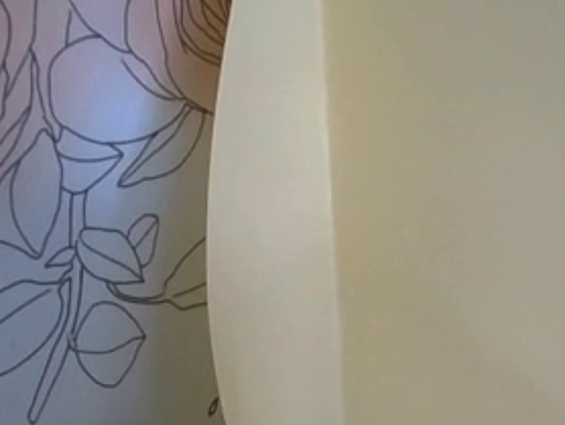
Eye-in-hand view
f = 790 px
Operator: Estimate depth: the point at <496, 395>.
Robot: Maybe 11.0 cm.
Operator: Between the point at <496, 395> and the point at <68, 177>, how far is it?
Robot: Around 6.6 cm, point to point.
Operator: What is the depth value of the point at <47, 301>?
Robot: It's roughly 8.2 cm from the lens.
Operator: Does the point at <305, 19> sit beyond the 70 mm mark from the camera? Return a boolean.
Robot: True
